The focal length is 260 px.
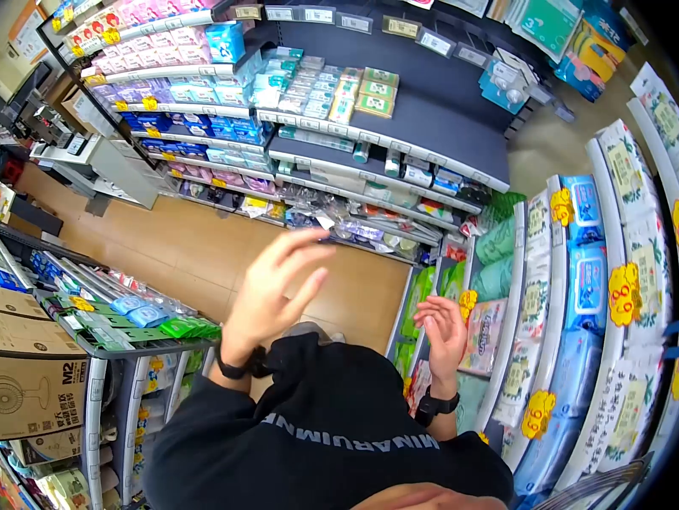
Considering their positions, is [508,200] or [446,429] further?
[508,200]

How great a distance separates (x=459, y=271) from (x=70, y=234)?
3350 mm

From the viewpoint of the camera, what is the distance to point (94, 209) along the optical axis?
168.6 cm

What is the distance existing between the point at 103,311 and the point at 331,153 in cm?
97.1

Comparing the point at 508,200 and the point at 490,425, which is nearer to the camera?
the point at 490,425

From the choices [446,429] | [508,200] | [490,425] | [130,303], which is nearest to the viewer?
[446,429]

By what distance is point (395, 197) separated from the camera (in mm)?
1092

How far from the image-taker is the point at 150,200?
1729 millimetres

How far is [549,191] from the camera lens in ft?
1.70

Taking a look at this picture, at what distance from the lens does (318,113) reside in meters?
0.72

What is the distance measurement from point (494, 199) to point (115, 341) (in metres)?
1.54

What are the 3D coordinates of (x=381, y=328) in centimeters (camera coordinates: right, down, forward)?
(27.1, 45.8, 160.0)

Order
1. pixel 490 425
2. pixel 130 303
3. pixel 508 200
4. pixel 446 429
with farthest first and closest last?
1. pixel 508 200
2. pixel 130 303
3. pixel 490 425
4. pixel 446 429

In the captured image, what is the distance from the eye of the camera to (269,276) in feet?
0.89

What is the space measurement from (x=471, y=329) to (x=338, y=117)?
32.20 inches

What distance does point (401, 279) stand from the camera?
1.68 meters

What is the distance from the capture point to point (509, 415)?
0.44 metres

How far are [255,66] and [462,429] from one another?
127.0 centimetres

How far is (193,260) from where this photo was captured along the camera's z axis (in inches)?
74.10

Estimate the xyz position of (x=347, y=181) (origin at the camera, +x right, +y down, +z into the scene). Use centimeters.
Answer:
(3.8, -30.8, 108.7)

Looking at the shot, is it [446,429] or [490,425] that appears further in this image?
[490,425]

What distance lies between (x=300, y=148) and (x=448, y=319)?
83.1 centimetres

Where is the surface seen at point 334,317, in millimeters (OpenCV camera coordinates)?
(-27, 391, 1611)
